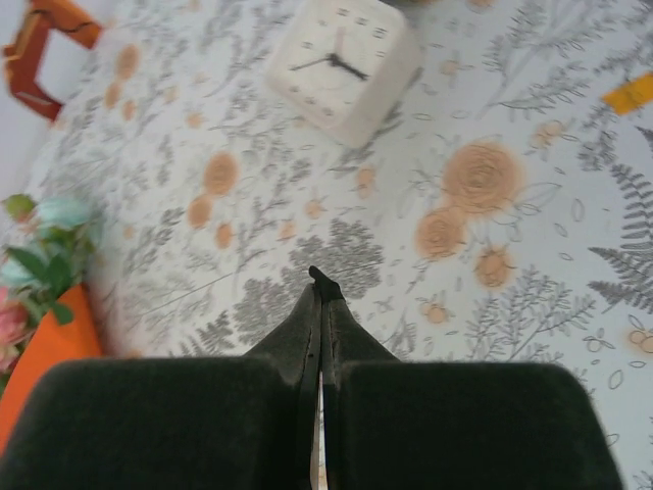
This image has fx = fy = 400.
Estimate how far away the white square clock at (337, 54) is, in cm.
28.9
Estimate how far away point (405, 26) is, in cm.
24.2
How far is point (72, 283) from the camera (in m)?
0.400
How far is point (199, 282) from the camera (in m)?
0.361
